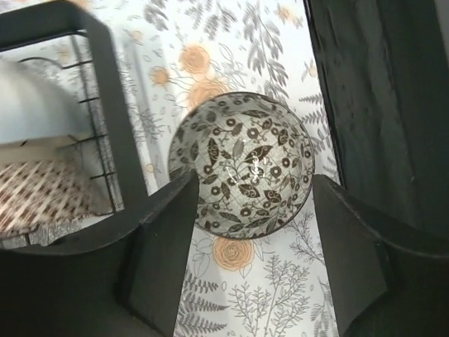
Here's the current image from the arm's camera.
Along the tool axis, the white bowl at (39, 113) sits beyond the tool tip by 7.5 cm.
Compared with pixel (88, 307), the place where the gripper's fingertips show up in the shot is higher.
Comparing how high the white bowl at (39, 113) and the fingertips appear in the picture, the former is higher.
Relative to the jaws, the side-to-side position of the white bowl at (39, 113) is 15.1 cm to the left.
